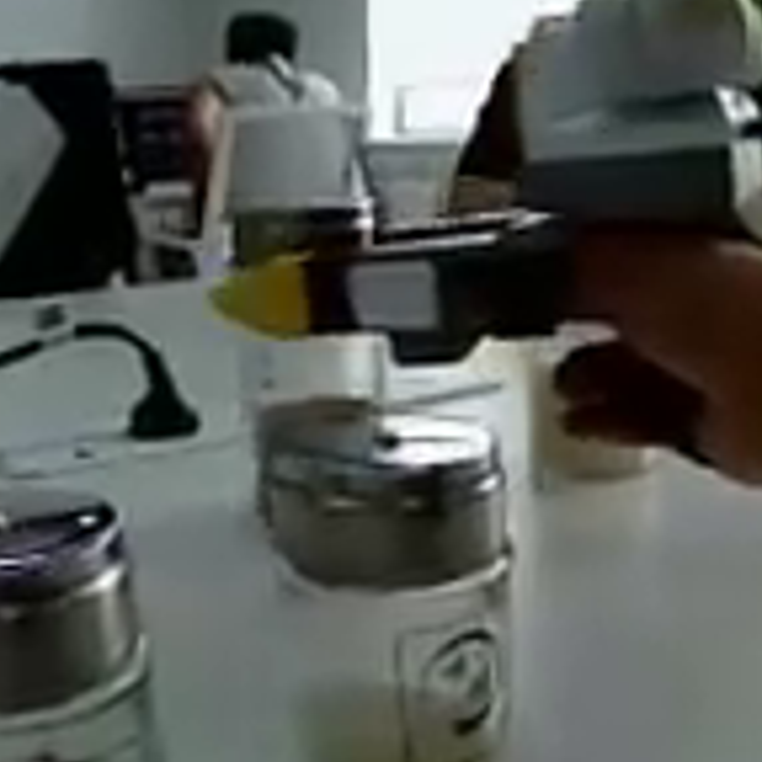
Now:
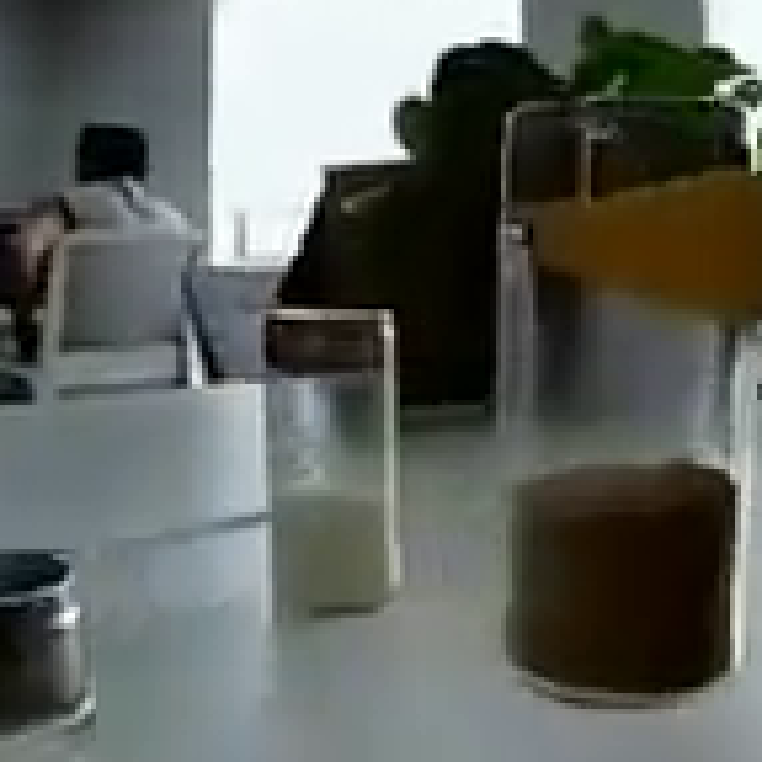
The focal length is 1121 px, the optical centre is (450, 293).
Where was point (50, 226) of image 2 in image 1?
[213, 103]
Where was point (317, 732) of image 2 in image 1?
[605, 586]
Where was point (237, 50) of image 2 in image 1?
out of view
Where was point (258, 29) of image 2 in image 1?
out of view
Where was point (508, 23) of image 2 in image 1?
out of view
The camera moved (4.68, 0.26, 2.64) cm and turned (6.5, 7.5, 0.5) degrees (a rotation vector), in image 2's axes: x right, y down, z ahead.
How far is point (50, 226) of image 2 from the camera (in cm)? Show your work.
In image 1: (213, 103)
Lens distortion: too large to triangulate
Depth by eye ~ 262.8 cm
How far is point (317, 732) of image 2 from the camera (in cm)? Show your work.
In image 1: (605, 586)
Lens distortion: too large to triangulate
Depth by eye ~ 32.2 cm
